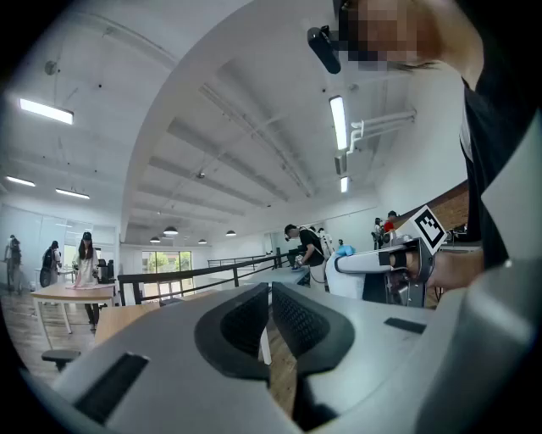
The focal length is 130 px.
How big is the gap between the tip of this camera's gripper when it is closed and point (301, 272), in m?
2.142

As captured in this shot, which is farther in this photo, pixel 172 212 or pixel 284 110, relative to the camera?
pixel 172 212

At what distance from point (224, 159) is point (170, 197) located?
2.957m

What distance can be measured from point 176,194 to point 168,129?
3341 millimetres

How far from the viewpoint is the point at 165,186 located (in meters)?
3.921

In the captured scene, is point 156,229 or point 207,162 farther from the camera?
point 156,229

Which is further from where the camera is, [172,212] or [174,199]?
[172,212]

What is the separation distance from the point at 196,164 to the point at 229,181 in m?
1.447

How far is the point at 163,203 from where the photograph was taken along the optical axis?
470.3 cm

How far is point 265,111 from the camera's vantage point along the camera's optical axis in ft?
6.659

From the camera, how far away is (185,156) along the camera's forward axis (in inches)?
115.41

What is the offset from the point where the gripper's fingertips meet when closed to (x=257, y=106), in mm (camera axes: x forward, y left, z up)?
(1788, 259, 2099)

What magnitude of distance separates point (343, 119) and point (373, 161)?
8.392 ft

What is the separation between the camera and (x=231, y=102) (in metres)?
1.665

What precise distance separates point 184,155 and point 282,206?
510.7 centimetres

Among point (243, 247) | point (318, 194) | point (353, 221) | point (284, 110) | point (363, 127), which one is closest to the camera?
point (363, 127)

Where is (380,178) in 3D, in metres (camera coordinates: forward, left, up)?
(3.920, -4.207, 1.532)

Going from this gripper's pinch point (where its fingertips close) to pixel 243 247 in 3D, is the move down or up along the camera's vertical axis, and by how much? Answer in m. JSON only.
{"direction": "down", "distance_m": 1.706}

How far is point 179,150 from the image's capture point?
2.679 metres

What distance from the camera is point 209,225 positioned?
8.188 m

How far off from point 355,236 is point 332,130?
4537 millimetres

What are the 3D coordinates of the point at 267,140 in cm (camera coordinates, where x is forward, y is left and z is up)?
(256.2, 8.0, 171.5)

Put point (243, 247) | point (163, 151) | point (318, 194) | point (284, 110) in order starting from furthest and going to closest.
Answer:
1. point (243, 247)
2. point (318, 194)
3. point (163, 151)
4. point (284, 110)

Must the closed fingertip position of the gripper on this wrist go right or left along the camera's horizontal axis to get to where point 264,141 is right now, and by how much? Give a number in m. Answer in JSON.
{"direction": "left", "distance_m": 0.141}

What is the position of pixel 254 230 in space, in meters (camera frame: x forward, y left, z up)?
(7.449, 0.958, -0.744)

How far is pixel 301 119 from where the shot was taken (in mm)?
2256

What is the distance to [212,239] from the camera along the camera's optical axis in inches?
343.86
